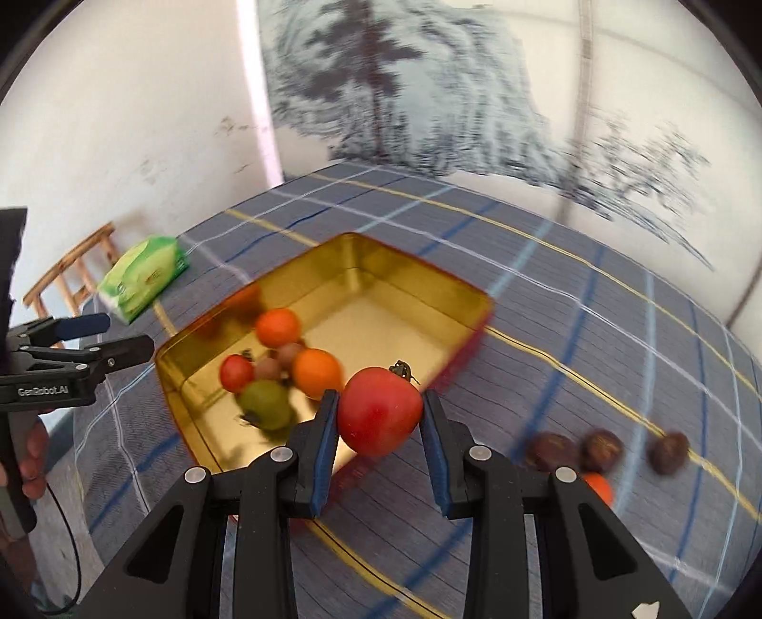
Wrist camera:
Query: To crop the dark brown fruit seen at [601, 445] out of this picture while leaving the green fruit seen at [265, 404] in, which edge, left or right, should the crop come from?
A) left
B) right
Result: B
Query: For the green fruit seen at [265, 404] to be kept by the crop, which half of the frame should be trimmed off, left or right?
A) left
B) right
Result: B
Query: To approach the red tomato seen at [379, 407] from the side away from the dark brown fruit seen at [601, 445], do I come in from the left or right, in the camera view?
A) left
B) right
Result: A
